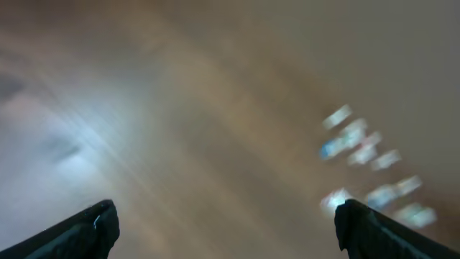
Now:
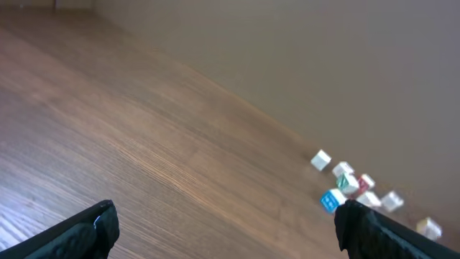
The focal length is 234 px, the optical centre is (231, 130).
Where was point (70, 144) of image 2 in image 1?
[163, 89]
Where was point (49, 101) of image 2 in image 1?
[150, 56]
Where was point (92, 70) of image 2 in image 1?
[173, 29]
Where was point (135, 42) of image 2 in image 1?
out of view
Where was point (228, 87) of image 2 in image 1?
[273, 48]
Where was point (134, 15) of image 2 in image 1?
out of view
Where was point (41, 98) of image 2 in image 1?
[146, 53]
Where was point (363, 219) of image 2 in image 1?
on the gripper
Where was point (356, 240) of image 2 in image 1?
on the gripper
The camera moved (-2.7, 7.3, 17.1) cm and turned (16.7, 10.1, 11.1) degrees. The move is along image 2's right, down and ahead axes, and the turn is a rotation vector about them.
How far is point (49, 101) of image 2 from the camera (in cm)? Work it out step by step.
Same point in image 1: (150, 56)
Lens distortion: small
Without the rotation = (150, 56) rotated by (-16.7, -10.1, -11.1) degrees = (98, 145)
Parallax in x = 98 - 49 = 49 px
Pixels from centre = 98 - 231 = -133 px
Depth = (focal length × move right - pixels from centre × move ahead) / parallax = (234 × (-2.7) - (-133) × 17.1) / 49 = (-631.8 - (-2274.3)) / 49 = 1642.5 / 49 = 33.5 cm
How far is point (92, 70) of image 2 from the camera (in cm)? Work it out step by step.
Same point in image 1: (173, 29)
Lens distortion: small
Without the rotation = (173, 29) rotated by (-16.7, -10.1, -11.1) degrees = (121, 115)
Parallax in y = 115 - 70 = 45 px
Pixels from centre = 115 - 130 = -15 px
Depth = (focal length × move down - pixels from centre × move ahead) / parallax = (234 × 7.3 - (-15) × 17.1) / 45 = (1708.2 - (-256.5)) / 45 = 1964.7 / 45 = 43.7 cm
